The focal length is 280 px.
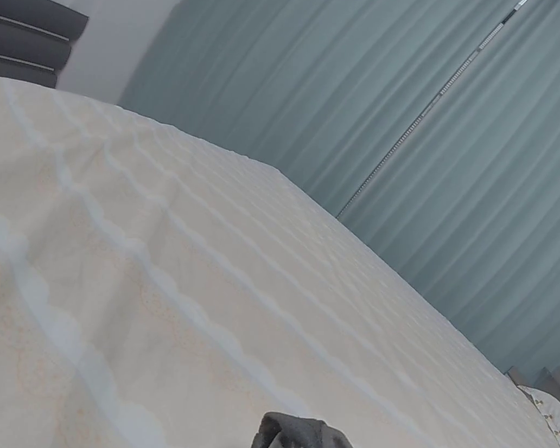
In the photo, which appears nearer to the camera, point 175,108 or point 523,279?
point 523,279

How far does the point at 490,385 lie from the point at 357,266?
0.479 m

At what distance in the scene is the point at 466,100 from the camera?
118.6cm

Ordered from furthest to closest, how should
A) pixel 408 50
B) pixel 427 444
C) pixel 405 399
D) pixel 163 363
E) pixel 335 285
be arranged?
pixel 408 50 → pixel 335 285 → pixel 405 399 → pixel 427 444 → pixel 163 363

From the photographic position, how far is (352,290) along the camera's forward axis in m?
0.423

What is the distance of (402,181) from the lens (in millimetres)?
1308

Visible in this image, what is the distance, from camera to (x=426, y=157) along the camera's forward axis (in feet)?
4.163

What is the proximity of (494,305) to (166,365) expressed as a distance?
5.215 ft

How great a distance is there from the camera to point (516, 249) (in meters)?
1.129

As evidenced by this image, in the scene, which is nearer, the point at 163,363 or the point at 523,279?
the point at 163,363

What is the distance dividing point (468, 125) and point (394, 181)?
47.1 cm

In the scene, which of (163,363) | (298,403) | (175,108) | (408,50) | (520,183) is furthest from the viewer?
(175,108)

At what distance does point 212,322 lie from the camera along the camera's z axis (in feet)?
0.558

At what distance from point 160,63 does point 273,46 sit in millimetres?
860

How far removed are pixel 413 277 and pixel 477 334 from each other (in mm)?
489

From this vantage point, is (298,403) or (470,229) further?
(470,229)

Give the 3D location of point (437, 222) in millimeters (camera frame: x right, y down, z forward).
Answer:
(756, -32, 1257)

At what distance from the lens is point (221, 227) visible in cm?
31.1

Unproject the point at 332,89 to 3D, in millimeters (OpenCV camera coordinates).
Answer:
(255, -702, 1418)

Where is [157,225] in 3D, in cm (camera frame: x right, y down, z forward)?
(-10.3, -0.2, 23.2)

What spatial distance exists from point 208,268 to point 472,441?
36.9 centimetres

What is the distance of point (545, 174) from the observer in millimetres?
1059

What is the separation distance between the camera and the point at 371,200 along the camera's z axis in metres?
1.354
